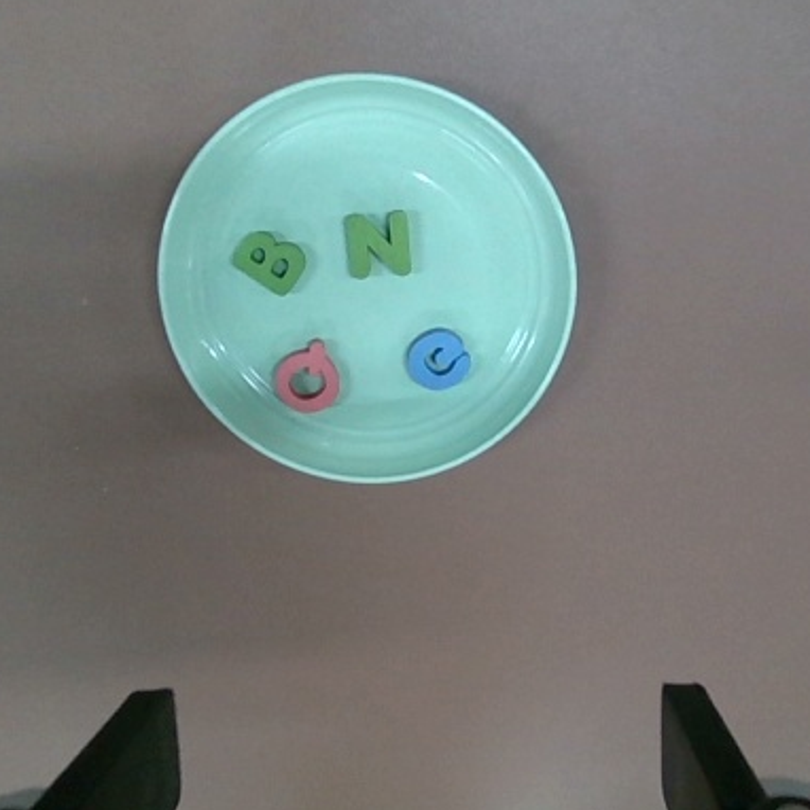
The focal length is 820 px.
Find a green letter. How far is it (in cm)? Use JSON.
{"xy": [367, 244], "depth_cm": 39.9}
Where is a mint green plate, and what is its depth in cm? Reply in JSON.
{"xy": [329, 149], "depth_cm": 38.6}
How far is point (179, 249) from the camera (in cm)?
38.3
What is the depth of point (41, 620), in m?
0.467
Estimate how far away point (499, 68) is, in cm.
38.4
